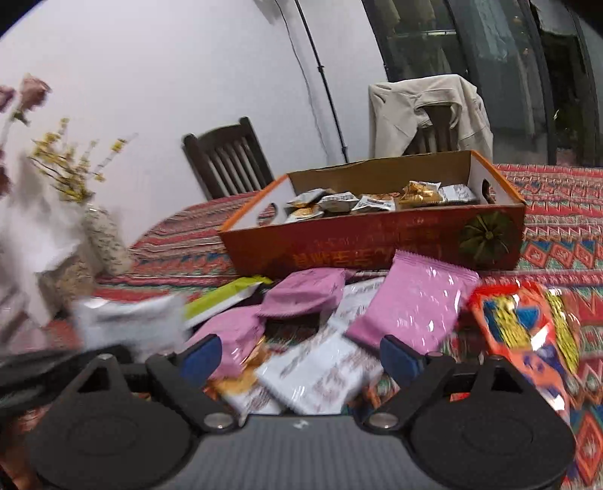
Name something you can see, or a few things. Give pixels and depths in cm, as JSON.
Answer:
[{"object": "white packet", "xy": [320, 373], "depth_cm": 16.5}, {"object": "box", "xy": [377, 248], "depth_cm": 25.4}, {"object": "red packet", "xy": [528, 328], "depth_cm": 13.6}]

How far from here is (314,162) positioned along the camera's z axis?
5.259 ft

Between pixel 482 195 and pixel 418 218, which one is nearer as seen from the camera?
pixel 418 218

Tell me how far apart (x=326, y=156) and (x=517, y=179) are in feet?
4.83

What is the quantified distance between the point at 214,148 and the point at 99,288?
65.0 centimetres

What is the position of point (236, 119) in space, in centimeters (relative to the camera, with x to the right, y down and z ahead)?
(-27.8, -64.4, 103.4)

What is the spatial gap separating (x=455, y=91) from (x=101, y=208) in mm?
1237

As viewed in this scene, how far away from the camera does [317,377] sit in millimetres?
162

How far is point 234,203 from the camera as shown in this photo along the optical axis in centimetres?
67.0

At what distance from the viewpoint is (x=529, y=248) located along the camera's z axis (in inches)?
9.00

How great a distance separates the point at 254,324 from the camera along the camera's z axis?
0.765 feet

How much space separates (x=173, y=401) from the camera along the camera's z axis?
6.2cm

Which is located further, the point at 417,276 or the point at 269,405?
the point at 417,276

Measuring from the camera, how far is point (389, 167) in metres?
0.41

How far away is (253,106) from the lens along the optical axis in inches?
44.17

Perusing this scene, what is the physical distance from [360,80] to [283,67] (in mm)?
483

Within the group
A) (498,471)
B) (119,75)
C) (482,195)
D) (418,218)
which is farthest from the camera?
(119,75)

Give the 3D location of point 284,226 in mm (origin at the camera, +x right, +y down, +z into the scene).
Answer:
(-17, -45, 272)
